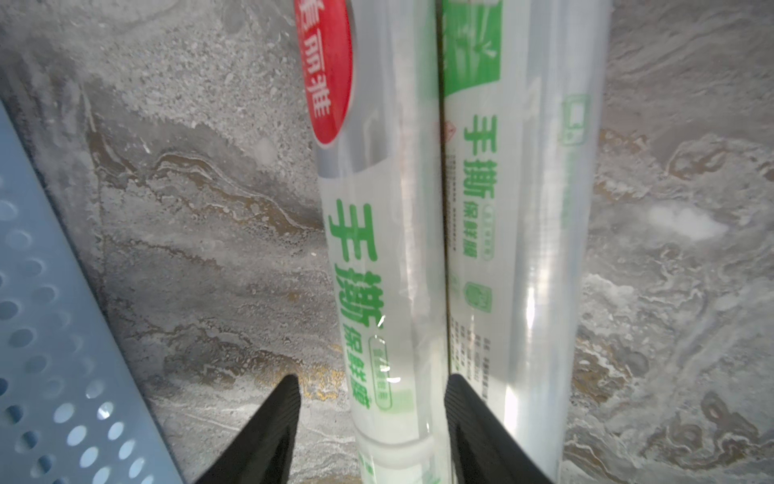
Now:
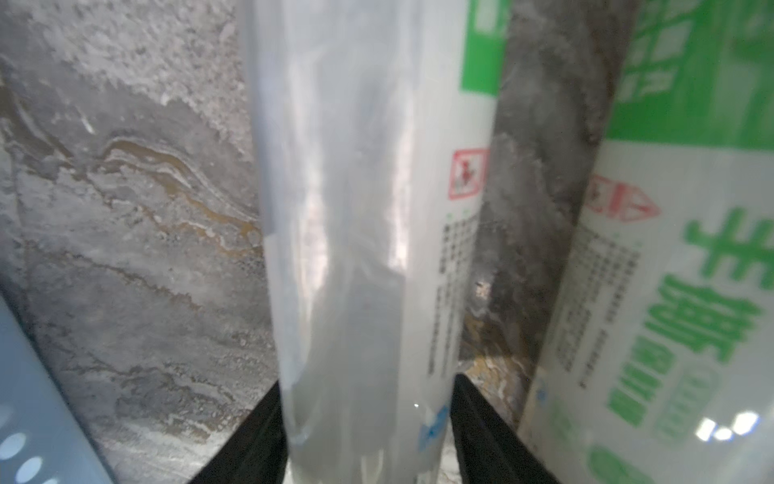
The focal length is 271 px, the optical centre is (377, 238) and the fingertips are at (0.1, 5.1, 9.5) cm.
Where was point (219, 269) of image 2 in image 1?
[233, 236]
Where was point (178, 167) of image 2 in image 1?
[203, 167]
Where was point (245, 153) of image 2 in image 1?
[245, 151]
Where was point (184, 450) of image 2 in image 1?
[216, 397]
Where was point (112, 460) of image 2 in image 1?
[161, 417]
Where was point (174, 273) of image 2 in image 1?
[203, 244]
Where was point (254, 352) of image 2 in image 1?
[262, 299]
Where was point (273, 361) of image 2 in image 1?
[277, 303]
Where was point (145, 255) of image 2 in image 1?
[183, 233]
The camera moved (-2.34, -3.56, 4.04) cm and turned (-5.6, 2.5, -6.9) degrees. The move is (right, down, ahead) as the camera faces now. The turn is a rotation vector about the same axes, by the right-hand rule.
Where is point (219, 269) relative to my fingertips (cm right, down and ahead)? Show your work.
Match in image 1: (233, 236)
Lens distortion: small
Without the rotation = (233, 236) rotated by (5.6, -2.5, 6.9) degrees = (219, 190)
Parallax in y = 190 - 269 = -79 px
Pixels from centre = 190 - 238 = -48 px
Depth = (focal length * move down - pixels from centre * move ahead) / parallax = (271 * (-3.56) - (-48) * 4.04) / (-79) = (-964.76 - (-193.92)) / (-79) = -770.84 / (-79) = 9.8 cm
Right of the camera = (x - centre x) * depth / focal length = (219 - 377) * 9.8 / 271 = -5.7 cm
Down from the camera = (y - centre y) * depth / focal length = (269 - 238) * 9.8 / 271 = 1.1 cm
From the fingertips = (right, down, depth) - fingertips = (-5.7, 1.1, 9.8) - (0.1, 5.1, 9.5) = (-5.8, -4.0, 0.3) cm
Between the fingers? no
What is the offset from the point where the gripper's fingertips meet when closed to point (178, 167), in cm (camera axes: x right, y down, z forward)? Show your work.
Match in image 1: (203, 167)
Lens distortion: small
Without the rotation = (203, 167) rotated by (5.6, -2.5, 6.9) degrees = (191, 112)
Parallax in y = 112 - 167 = -55 px
Pixels from centre = 112 - 238 = -126 px
Depth = (focal length * move down - pixels from centre * move ahead) / parallax = (271 * (-3.56) - (-126) * 4.04) / (-55) = (-964.76 - (-509.04)) / (-55) = -455.72 / (-55) = 8.3 cm
Right of the camera: about -6.1 cm
Down from the camera: about -2.0 cm
From the fingertips = (right, down, depth) - fingertips = (-6.1, -2.0, 8.3) - (0.1, 5.1, 9.5) = (-6.2, -7.1, -1.2) cm
Between the fingers? no
